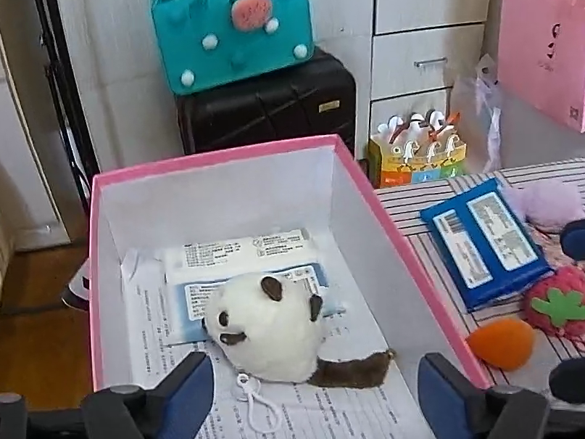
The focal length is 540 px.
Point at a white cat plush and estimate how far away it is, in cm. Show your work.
Position in the image: (264, 322)
Edges: (285, 382), (309, 289)
Span in the image = sqrt((309 - 285)^2 + (382 - 289)^2) = 96 px
Actual span: about 6.7 cm
Distance from the camera = focal length * actual span / span in the image = 540 * 6.7 / 96 = 37.7 cm
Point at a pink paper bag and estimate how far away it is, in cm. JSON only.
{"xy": [554, 30], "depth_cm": 99.2}
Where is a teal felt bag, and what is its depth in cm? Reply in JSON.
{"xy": [236, 21], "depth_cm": 90.8}
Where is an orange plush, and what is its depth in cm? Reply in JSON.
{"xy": [502, 342], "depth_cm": 38.7}
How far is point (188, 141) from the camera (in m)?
1.036
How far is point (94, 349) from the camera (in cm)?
28.3
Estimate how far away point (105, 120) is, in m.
1.140
